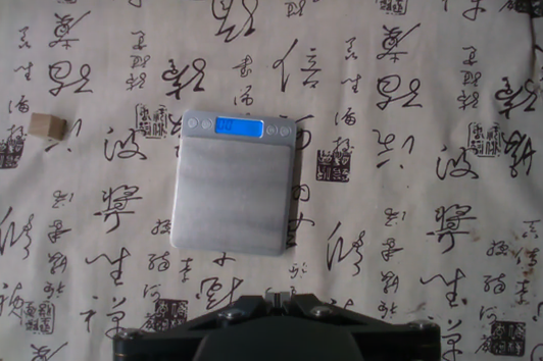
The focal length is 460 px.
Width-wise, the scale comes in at 102 mm.
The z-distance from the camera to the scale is 410 mm.
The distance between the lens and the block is 405 mm.
